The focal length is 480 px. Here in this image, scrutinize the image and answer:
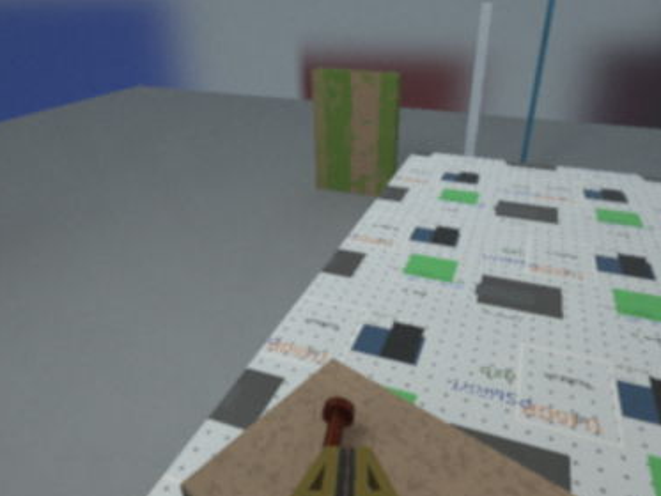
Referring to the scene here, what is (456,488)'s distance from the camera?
5.85 inches

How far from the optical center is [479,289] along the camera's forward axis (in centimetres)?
36.8

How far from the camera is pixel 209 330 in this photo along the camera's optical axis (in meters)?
1.77

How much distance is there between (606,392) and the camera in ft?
0.90

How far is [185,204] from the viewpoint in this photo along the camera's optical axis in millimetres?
2741

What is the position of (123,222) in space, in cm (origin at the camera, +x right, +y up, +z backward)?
(-107.1, 13.8, -255.7)

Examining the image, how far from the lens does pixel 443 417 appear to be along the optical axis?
0.863 feet

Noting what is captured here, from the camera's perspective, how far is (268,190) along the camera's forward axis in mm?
2903

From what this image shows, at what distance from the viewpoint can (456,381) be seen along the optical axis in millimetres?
286

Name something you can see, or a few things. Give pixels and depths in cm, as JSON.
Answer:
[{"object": "box", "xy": [442, 488], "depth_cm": 14.9}]
